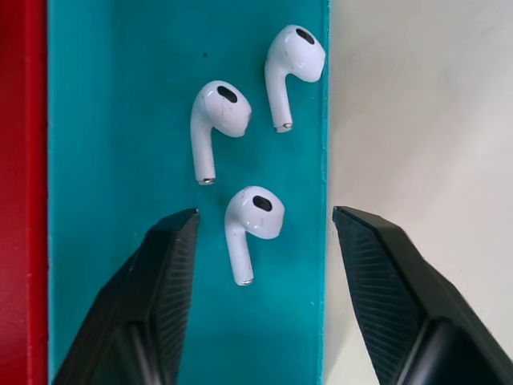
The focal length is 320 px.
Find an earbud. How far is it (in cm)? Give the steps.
Pixel: (220, 107)
Endpoints: (196, 177), (231, 85)
Apparent span = sqrt((231 - 196)^2 + (177 - 85)^2) = 98 px
Real span ≈ 3.4 cm
Distance = focal length * real span / apparent span = 320 * 3.4 / 98 = 11.1 cm
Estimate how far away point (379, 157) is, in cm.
12.6
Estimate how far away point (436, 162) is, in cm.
12.8
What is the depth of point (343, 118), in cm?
12.5
